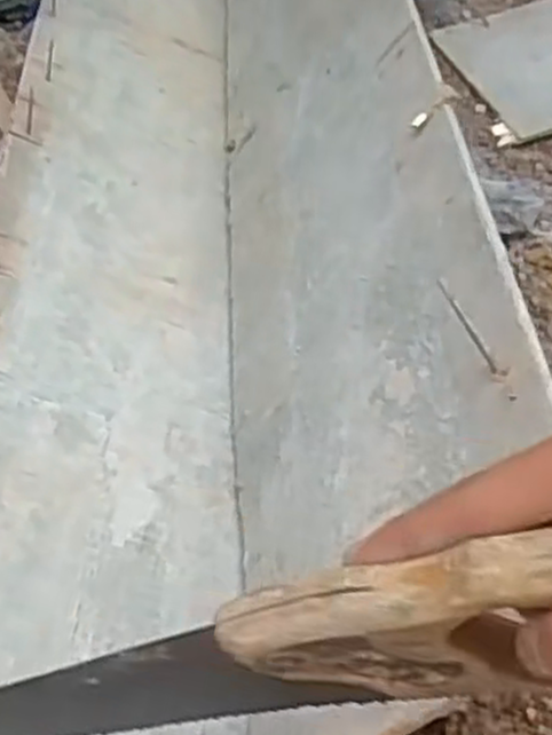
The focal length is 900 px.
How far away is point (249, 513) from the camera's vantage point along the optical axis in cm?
57.0

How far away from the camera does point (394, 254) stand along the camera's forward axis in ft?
1.74

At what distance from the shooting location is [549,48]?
975mm

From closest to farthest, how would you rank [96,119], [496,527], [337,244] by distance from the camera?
[496,527] < [337,244] < [96,119]

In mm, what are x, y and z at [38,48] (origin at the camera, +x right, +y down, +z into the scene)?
(-215, -288, 797)

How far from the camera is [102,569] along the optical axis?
0.52m

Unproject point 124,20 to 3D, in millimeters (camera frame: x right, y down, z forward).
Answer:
(-157, -359, 907)

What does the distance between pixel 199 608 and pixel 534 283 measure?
0.44 m

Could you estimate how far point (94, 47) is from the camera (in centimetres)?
84.8

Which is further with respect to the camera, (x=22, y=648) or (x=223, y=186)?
(x=223, y=186)

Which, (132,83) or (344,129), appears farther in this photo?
(132,83)

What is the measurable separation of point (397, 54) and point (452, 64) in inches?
16.30

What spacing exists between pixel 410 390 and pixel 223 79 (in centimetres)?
56.9

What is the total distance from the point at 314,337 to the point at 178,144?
322mm

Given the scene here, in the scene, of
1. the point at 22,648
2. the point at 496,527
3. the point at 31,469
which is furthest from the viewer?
the point at 31,469

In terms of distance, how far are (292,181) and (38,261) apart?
0.646ft

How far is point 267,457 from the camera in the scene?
0.57 m

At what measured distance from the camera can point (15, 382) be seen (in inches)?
22.35

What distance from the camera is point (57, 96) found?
2.550 ft

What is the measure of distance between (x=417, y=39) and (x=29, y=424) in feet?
1.20

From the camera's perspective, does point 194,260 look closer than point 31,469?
No

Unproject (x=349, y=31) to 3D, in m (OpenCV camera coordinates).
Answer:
(0.060, -0.271, 0.705)

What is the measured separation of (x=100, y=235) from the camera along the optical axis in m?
0.69
